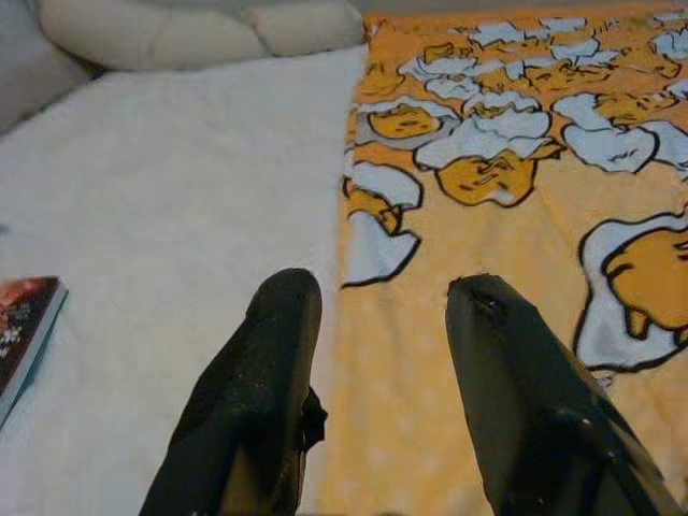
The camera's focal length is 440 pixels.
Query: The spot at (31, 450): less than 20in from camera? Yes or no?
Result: Yes.
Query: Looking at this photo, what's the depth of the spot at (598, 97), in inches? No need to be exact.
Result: 28in.
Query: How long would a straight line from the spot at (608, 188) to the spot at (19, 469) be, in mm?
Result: 575mm.
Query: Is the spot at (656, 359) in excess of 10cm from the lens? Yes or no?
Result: Yes.
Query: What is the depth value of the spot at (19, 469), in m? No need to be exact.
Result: 0.29m.
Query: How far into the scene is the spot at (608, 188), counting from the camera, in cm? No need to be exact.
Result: 47cm.
